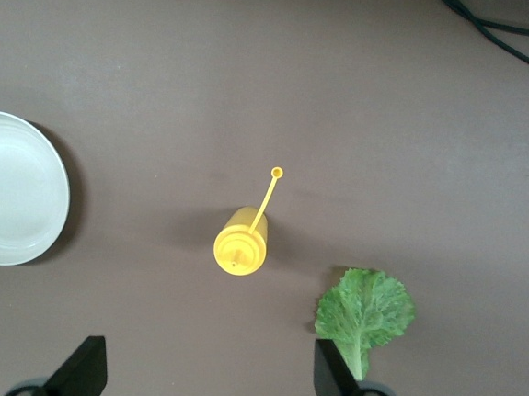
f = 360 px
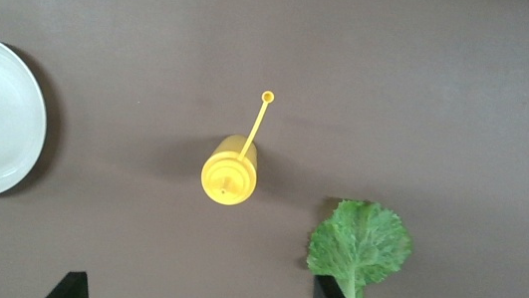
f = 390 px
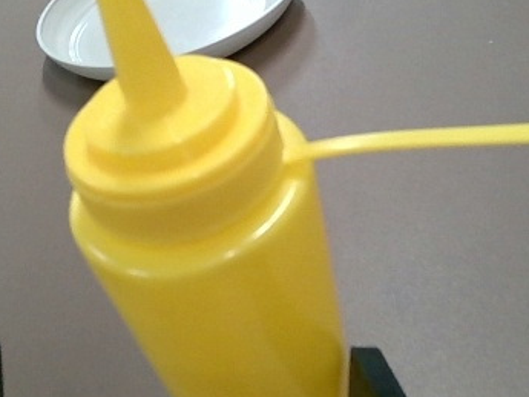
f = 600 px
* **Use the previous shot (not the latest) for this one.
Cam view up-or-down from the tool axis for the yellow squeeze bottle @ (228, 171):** Up
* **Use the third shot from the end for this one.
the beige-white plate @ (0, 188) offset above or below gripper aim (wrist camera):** 6.3 cm up
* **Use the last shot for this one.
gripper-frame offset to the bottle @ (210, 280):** 0.9 cm to the right; 4.5 cm up; 6.3 cm back
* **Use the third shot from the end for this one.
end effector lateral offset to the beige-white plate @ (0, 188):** 30.4 cm to the left
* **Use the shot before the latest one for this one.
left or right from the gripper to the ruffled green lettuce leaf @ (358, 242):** Right
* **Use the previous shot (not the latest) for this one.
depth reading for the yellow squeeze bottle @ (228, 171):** 31.8 cm
